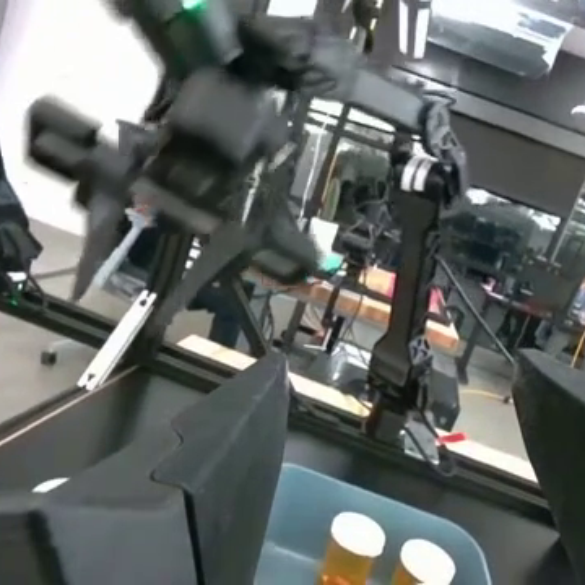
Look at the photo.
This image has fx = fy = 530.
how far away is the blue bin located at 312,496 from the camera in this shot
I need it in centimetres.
47.4 cm.
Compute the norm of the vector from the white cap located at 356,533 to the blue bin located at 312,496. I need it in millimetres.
59 mm.
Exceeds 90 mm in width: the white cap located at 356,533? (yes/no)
No.
